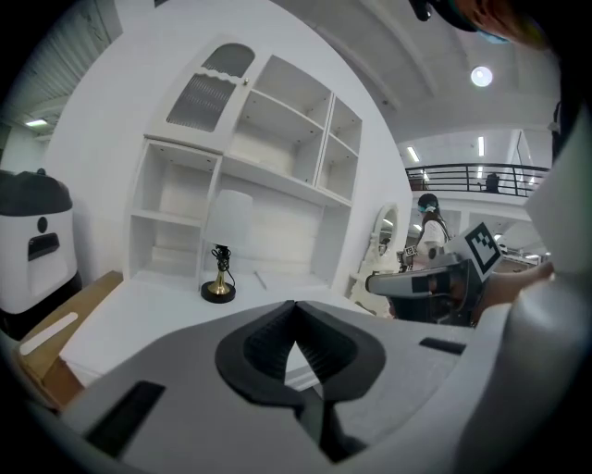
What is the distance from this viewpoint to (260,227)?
0.78 meters

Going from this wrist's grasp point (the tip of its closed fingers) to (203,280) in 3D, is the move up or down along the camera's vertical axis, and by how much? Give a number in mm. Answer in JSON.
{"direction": "down", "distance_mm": 139}

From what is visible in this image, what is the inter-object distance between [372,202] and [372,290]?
1.41 metres

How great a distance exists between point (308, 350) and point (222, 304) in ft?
1.51

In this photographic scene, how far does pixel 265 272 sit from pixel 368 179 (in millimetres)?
1271

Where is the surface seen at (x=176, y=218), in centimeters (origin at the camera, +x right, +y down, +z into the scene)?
(-40.5, -6.2, 38.9)

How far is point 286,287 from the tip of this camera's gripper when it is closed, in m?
0.60

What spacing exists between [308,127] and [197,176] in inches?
23.70

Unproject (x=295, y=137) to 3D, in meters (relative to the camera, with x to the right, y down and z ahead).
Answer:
(0.001, -0.573, 0.710)

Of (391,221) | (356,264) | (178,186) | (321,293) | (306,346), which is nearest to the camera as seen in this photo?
(306,346)

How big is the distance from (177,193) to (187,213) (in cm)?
11.3

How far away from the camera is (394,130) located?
2844mm

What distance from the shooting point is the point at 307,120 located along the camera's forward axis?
1.819 feet

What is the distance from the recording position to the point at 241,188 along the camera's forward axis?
69.6 cm

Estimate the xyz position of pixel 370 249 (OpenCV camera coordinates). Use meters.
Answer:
(0.793, 0.141, 1.365)

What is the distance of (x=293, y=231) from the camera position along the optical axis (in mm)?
891

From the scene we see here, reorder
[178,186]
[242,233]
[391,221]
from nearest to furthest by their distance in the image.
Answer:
[242,233]
[178,186]
[391,221]

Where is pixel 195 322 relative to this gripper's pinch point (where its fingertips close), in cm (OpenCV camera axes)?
(-28.5, 18.8, 19.3)

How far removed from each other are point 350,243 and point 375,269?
1.441 feet

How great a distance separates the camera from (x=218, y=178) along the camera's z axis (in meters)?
0.51

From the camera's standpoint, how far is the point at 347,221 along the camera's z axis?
31.25 inches

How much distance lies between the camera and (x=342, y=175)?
84.6 centimetres

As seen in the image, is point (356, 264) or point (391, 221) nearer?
point (356, 264)

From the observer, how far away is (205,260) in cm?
63.8

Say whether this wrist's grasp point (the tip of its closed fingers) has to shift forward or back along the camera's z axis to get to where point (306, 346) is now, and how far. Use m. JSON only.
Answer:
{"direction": "back", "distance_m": 0.023}

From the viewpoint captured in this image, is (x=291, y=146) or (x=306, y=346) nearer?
(x=306, y=346)

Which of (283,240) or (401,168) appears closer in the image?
(283,240)
